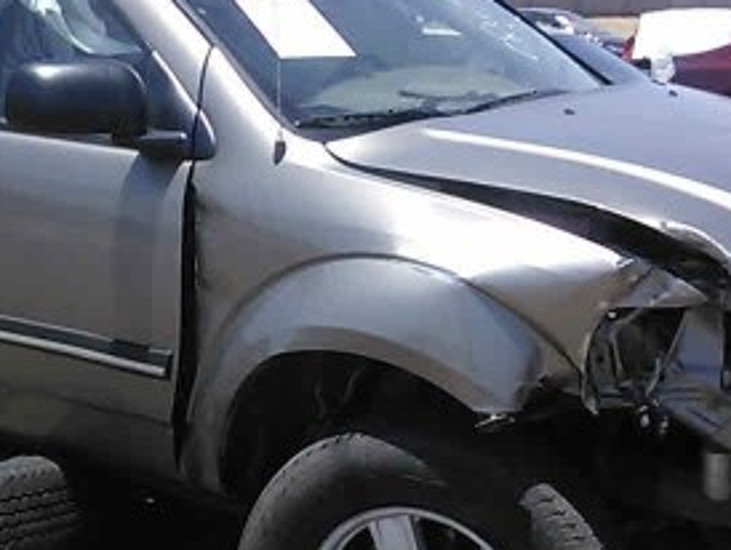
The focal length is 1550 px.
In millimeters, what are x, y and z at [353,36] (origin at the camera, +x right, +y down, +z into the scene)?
(-33, -623, 4096)

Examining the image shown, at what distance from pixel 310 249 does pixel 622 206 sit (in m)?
0.70

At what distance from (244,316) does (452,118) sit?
28.1 inches

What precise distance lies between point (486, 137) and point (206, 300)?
76cm

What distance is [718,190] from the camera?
332 centimetres

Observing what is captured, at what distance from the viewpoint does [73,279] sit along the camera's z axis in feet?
12.8

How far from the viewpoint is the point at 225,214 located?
363cm

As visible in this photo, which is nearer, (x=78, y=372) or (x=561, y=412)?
(x=561, y=412)

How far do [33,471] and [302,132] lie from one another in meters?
1.19

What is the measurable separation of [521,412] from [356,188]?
66cm

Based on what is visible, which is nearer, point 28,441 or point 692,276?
point 692,276

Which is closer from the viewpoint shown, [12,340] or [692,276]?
[692,276]

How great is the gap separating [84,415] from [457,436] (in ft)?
3.81

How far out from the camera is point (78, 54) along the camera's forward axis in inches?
162

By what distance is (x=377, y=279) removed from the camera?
334cm

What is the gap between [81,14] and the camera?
4077mm

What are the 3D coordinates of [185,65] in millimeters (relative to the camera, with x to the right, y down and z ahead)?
(-438, -507, 3772)

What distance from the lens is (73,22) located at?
4107 millimetres

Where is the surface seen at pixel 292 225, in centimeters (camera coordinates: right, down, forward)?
(-17, -11, 351)

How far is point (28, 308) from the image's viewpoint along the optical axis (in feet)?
13.1

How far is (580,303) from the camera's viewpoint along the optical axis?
3.12 meters
